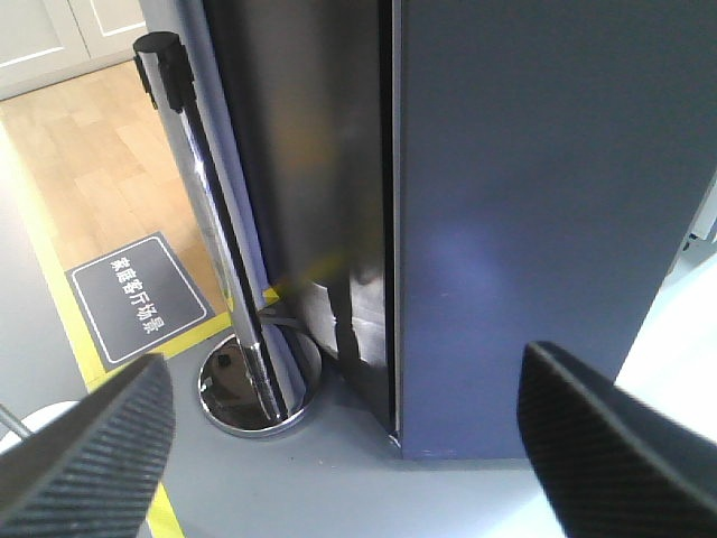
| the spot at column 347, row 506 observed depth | 115.5 centimetres |
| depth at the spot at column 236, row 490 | 119.6 centimetres |
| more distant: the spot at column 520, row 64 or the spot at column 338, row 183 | the spot at column 338, row 183 |
